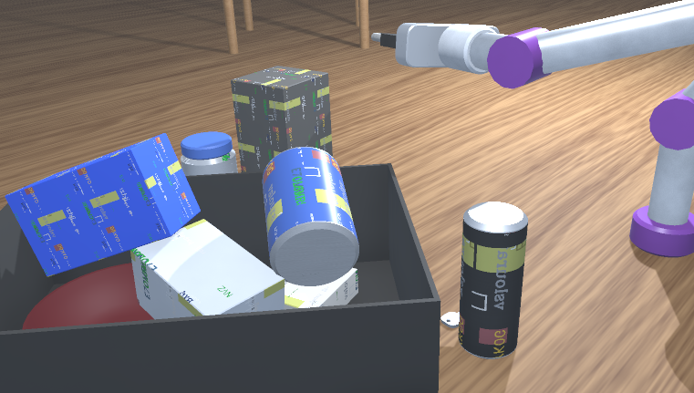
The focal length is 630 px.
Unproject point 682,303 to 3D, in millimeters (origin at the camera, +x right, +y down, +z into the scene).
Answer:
(335, 107, 618)

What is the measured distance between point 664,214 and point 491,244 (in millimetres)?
305

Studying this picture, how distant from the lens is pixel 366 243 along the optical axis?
0.702 meters

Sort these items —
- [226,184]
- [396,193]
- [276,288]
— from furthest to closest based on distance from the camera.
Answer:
1. [226,184]
2. [396,193]
3. [276,288]

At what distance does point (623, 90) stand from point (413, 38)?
755 millimetres

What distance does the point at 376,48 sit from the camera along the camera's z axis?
179.8 centimetres

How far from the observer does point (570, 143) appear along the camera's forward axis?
40.87 inches

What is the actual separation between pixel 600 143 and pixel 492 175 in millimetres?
237

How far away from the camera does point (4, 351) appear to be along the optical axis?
42.4 cm

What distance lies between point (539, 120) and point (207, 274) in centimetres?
81.8

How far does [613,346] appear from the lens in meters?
0.563

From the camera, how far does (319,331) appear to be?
1.429ft

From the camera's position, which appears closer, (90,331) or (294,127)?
(90,331)

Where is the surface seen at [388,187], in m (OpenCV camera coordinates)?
(0.045, -0.010, 0.669)

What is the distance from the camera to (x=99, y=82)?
1.550m

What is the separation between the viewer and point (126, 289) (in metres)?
0.647

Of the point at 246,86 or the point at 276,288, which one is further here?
the point at 246,86
